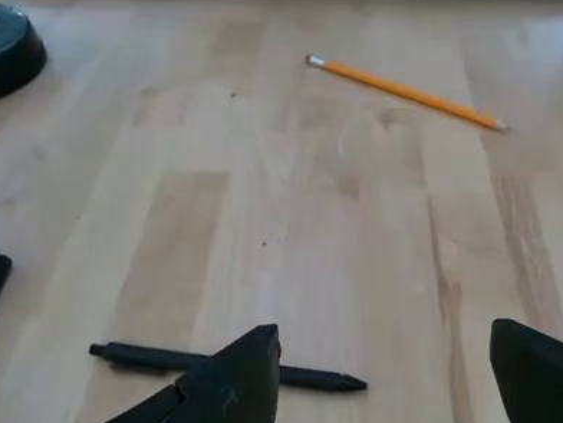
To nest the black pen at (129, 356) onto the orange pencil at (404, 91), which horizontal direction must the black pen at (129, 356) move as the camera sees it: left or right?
right
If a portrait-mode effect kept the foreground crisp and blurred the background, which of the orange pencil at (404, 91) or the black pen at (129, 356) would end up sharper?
the black pen
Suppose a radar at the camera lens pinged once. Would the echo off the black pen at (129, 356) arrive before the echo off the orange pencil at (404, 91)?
yes
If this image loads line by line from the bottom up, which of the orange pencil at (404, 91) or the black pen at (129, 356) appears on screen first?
the black pen
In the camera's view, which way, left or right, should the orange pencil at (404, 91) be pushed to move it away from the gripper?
right
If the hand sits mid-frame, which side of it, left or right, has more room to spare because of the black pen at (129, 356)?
right
